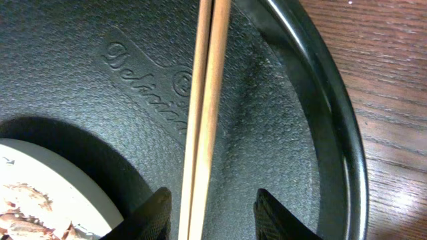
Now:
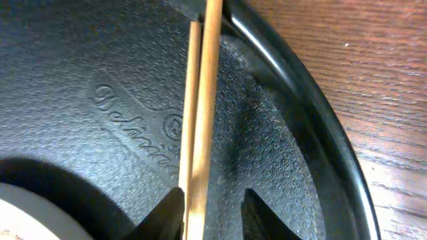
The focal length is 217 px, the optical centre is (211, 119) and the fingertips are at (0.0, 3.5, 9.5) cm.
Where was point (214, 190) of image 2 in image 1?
[219, 144]
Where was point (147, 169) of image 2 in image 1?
[156, 125]
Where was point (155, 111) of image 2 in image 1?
[165, 67]
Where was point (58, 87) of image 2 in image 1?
[71, 44]
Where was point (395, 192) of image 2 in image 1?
[385, 145]
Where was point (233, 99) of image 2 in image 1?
[240, 56]
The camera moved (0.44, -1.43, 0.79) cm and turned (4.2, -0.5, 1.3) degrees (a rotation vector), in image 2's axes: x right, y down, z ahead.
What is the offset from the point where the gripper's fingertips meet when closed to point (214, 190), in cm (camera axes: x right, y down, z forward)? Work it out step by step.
In image 1: (219, 144)
Lens distortion: small
With the camera's turn undone = (219, 144) rotated by (-4.2, 0.5, -1.3) degrees = (222, 160)
Disparity in y = 160 - 190 = -30 px
Pixels from centre = 160 - 119 = 41 px
Depth = (focal length * move down - pixels from centre * move ahead) / disparity = (217 * (-1.43) - 41 * 0.79) / (-30) = (-310.31 - 32.39) / (-30) = -342.7 / (-30) = 11.4 cm
Right of the camera = (x - centre x) * depth / focal length = (214 - 211) * 11.4 / 217 = 0.2 cm
Down from the camera = (y - centre y) * depth / focal length = (190 - 119) * 11.4 / 217 = 3.7 cm
From the fingertips = (right, down, depth) - fingertips = (0.2, 3.7, 11.4) - (0.0, 3.5, 9.5) = (0.2, 0.2, 1.9) cm
Would the fingertips close on that exact spot? no
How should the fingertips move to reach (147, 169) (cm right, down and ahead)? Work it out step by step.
In image 1: (156, 125)
Lens distortion: small
With the camera's turn undone = (156, 125) rotated by (-4.2, 0.5, -1.3) degrees = (158, 142)
Disparity in y = 142 - 169 = -27 px
Pixels from centre = 142 - 119 = 23 px
Depth = (focal length * move down - pixels from centre * move ahead) / disparity = (217 * (-1.43) - 23 * 0.79) / (-27) = (-310.31 - 18.17) / (-27) = -328.48 / (-27) = 12.2 cm
Right of the camera = (x - centre x) * depth / focal length = (147 - 211) * 12.2 / 217 = -3.6 cm
Down from the camera = (y - centre y) * depth / focal length = (169 - 119) * 12.2 / 217 = 2.8 cm
From the fingertips = (right, down, depth) - fingertips = (-3.6, 2.8, 12.2) - (0.0, 3.5, 9.5) = (-3.6, -0.7, 2.7) cm
Would the fingertips close on that exact spot? no
